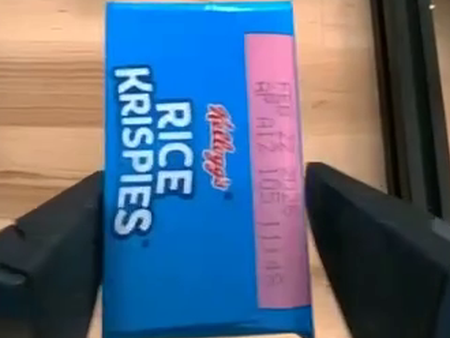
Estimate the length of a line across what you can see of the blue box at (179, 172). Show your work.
Real span ~ 4.1 cm
Edge pixels: (105, 173), (302, 171)
Span in the image = sqrt((302 - 105)**2 + (173 - 171)**2) = 197 px
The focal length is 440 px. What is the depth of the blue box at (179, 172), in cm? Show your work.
Depth = focal length * real span / span in the image = 440 * 4.1 / 197 = 9.2 cm
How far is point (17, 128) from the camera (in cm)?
22.1
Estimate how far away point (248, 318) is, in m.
0.086
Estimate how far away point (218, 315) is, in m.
0.086
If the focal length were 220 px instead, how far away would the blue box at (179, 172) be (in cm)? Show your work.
Depth = focal length * real span / span in the image = 220 * 4.1 / 197 = 4.6 cm
